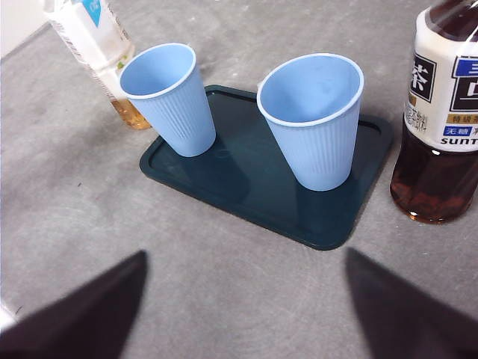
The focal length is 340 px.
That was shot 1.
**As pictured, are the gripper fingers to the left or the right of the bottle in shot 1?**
right

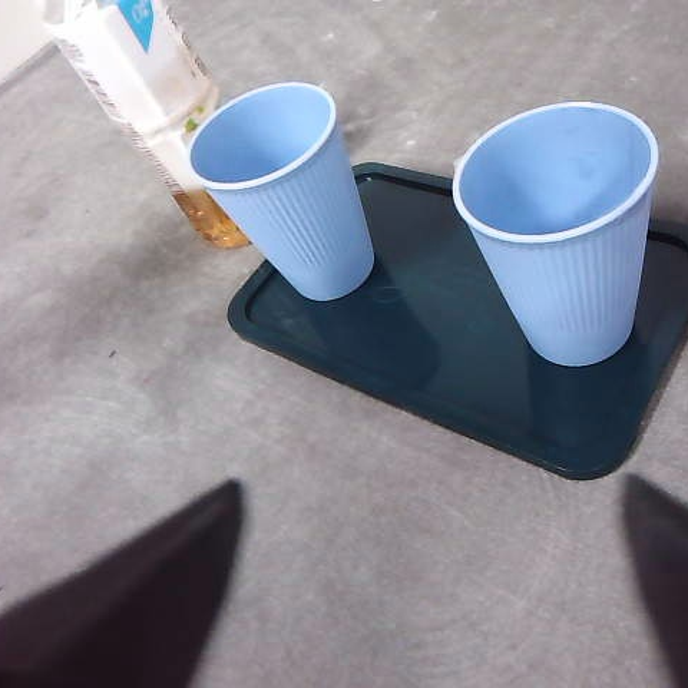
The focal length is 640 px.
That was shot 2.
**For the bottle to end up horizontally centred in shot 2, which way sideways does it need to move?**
right

